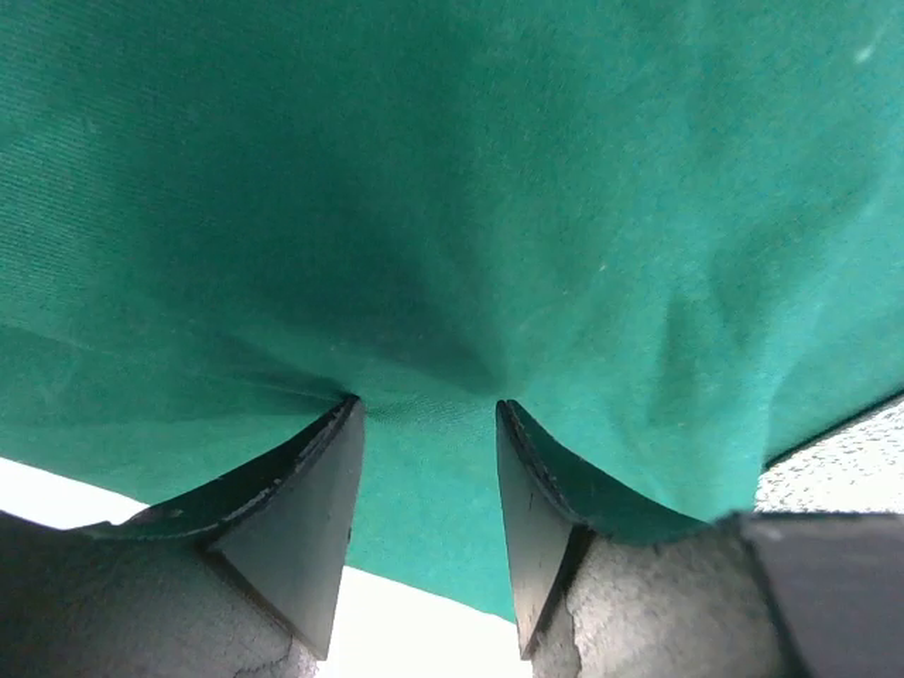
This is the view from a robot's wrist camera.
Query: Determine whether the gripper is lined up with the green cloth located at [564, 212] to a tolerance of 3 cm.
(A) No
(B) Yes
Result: (A)
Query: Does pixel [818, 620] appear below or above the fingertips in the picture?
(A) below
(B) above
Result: (A)
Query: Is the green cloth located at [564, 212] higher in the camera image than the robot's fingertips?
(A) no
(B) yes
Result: (B)
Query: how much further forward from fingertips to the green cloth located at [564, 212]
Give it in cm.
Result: 1.3 cm
